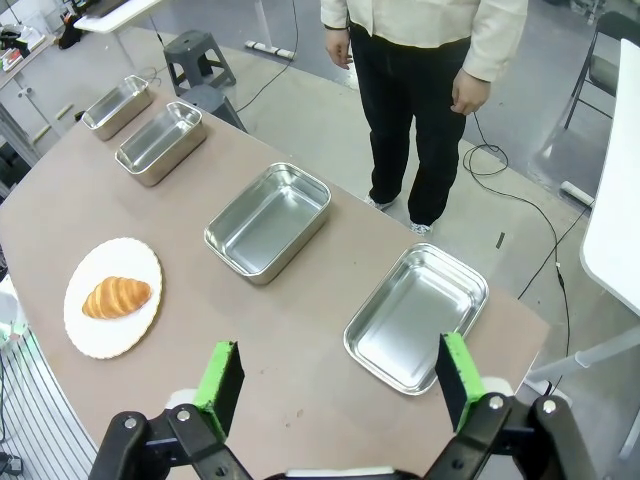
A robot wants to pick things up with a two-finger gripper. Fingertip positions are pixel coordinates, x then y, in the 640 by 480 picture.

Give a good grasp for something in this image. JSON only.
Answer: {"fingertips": [[289, 235], [304, 265]]}

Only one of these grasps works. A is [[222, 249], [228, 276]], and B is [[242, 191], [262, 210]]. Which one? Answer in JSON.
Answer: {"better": "B", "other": "slips"}

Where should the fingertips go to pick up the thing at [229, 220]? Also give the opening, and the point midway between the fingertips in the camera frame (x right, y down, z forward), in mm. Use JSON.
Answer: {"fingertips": [[216, 275], [234, 250]], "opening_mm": 48, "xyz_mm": [-144, 23, 536]}

